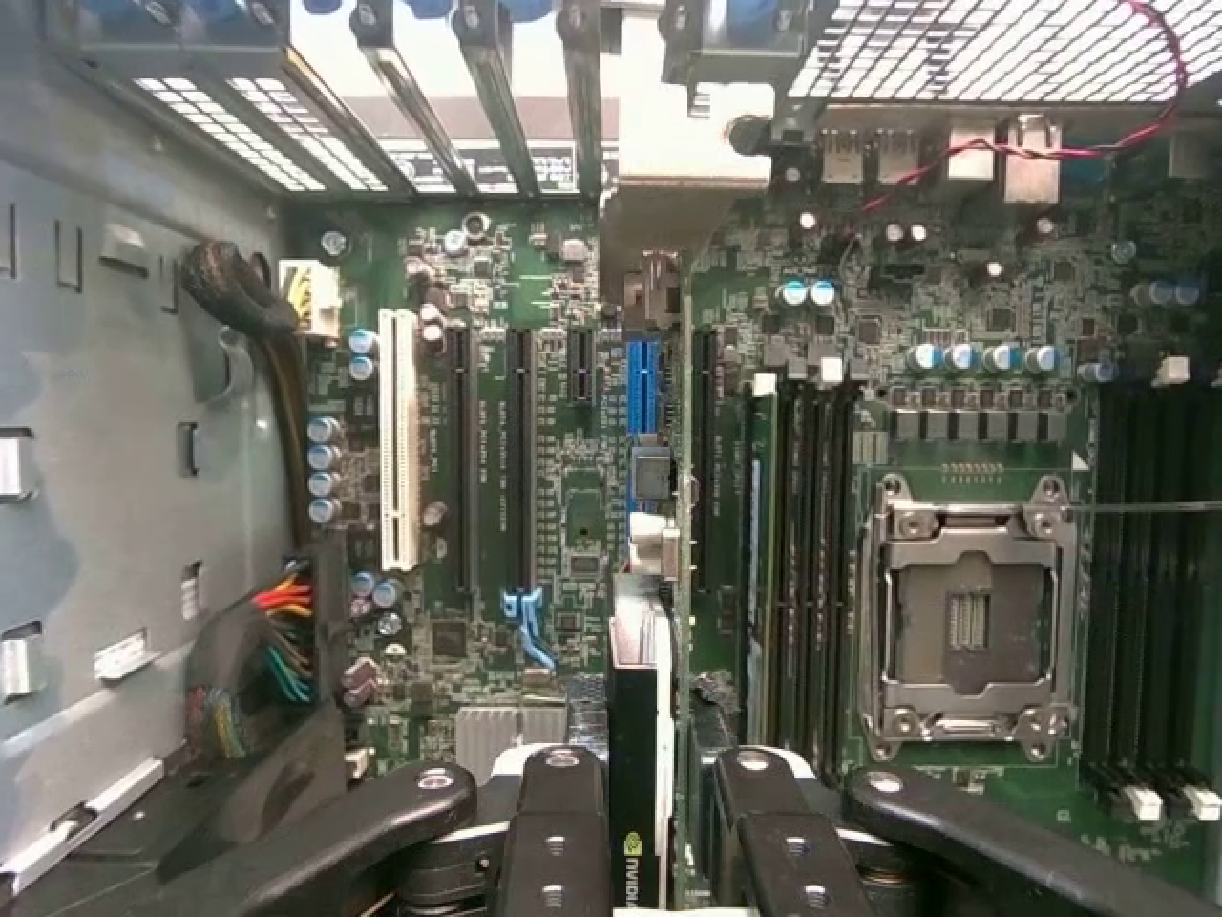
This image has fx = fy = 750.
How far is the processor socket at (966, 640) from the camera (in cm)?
26.5
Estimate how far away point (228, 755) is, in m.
0.196
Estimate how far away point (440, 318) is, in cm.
25.1
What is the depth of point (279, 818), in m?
0.198
